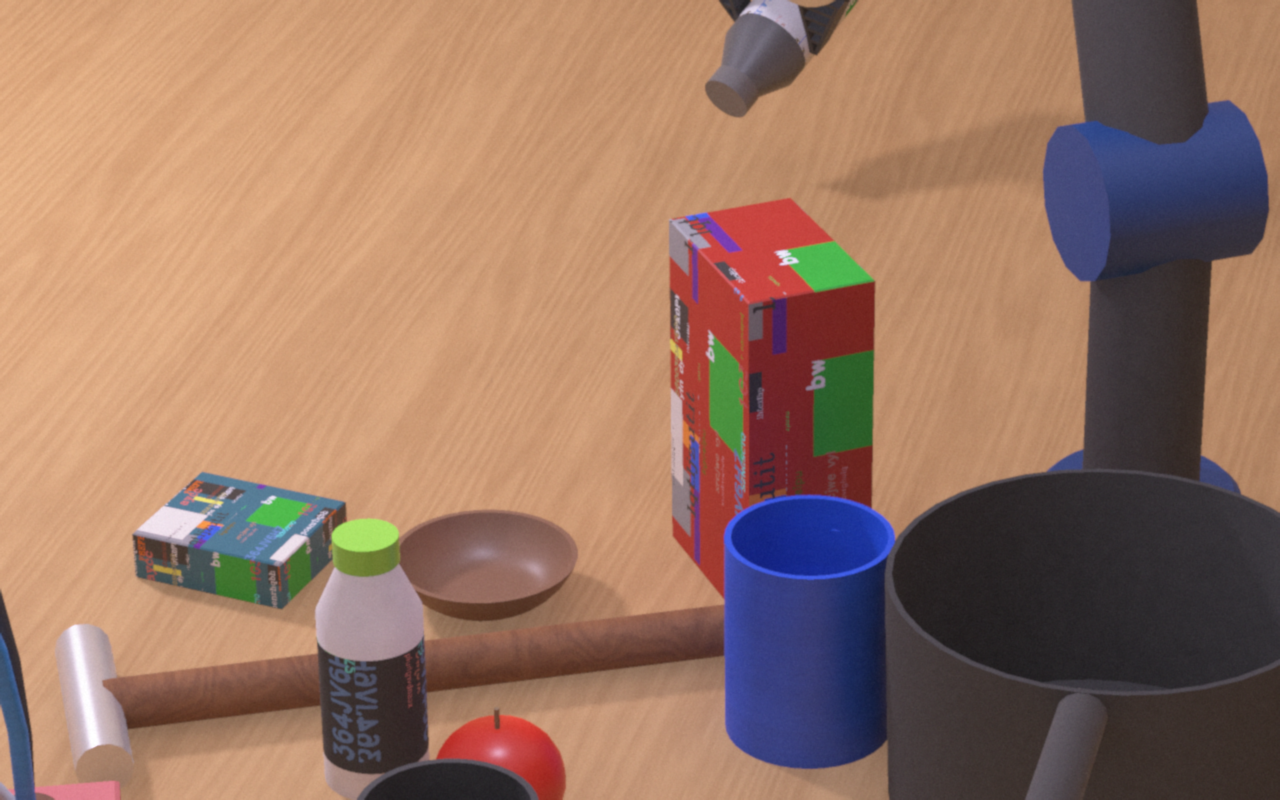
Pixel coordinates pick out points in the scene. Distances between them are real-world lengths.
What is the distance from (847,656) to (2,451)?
540mm

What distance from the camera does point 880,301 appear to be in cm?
231.3

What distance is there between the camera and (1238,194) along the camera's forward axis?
194.2 centimetres

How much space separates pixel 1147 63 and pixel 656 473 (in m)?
0.37

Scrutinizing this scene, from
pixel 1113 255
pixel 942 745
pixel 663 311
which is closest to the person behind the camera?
pixel 942 745

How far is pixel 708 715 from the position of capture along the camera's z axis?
1.92m

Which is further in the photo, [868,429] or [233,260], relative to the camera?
[233,260]

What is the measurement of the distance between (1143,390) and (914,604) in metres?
0.20

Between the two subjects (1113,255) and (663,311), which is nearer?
(1113,255)

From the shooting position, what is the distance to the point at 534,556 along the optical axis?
2.04 metres

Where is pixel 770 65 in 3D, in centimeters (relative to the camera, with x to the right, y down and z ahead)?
(7.7, -19.8, 241.1)

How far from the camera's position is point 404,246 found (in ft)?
7.83

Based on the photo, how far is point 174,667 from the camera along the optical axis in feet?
6.46

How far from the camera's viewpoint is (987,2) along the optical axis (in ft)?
8.89

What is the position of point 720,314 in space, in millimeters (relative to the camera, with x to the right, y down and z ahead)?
(38, -41, 1948)

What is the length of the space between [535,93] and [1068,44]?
0.35m

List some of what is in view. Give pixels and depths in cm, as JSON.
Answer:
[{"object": "box", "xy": [238, 540], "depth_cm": 202.5}, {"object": "bottle", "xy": [760, 55], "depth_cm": 240.9}]

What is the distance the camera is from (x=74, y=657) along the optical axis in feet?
6.33
